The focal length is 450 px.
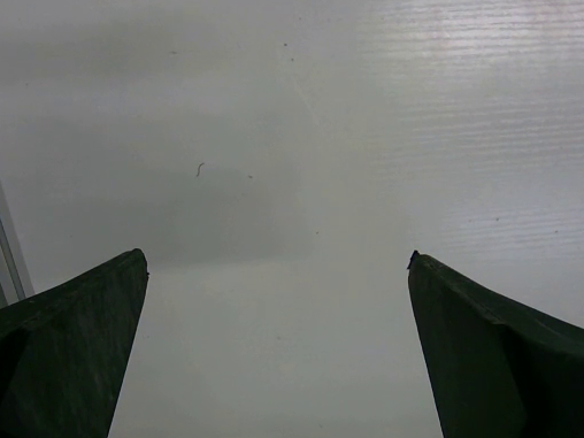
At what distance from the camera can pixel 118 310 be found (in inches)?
5.05

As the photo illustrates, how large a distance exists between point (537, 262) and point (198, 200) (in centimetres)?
23.6

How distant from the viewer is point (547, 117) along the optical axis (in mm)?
274

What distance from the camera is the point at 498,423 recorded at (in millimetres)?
86

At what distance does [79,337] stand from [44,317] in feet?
0.050

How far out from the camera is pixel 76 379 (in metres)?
0.104

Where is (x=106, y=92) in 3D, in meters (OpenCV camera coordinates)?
(-0.113, -0.077, 0.272)

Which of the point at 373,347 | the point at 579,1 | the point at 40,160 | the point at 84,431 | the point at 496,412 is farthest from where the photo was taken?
the point at 373,347

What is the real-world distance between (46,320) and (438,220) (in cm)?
25.6

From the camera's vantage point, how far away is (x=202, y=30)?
25.6cm

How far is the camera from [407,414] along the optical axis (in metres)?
0.358

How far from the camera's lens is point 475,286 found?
111 millimetres

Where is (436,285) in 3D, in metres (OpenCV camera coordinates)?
(0.039, 0.018, 0.123)

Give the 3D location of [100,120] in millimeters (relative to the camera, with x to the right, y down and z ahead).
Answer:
(-119, -62, 279)

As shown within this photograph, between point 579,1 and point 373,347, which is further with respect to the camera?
point 373,347

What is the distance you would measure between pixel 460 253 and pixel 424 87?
0.116 meters

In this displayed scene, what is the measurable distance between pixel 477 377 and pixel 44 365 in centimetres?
8.9

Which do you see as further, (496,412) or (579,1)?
(579,1)

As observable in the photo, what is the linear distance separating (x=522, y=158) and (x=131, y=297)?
253mm

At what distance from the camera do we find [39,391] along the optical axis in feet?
0.294

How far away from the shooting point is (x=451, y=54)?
0.262m

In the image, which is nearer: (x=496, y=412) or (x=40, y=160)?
(x=496, y=412)

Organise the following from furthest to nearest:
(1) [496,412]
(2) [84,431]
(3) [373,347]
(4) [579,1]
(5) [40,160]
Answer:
(3) [373,347], (5) [40,160], (4) [579,1], (2) [84,431], (1) [496,412]
